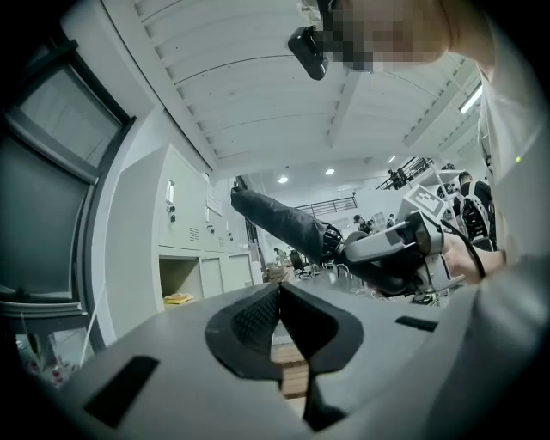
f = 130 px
Input: which of the point at (188, 175) and the point at (313, 125) does the camera see from farther away
1: the point at (313, 125) 2: the point at (188, 175)
Output: 1
Input: In terms of depth, which comes first from the camera: the point at (326, 241) or the point at (223, 160)?
1: the point at (326, 241) 2: the point at (223, 160)
Output: 1
Input: Checking: how far is the point at (198, 283) from my camera right now?
1: 0.258 m 2: 0.551 m 3: 0.121 m
Output: 2
Input: is the point at (279, 297) nearer to camera compared to the point at (348, 148)
1: Yes 2: No
Output: 1
Input: Please give distance of the point at (313, 125) from the point at (326, 241).
1: 2.086 m 2: 3.083 m
Output: 1
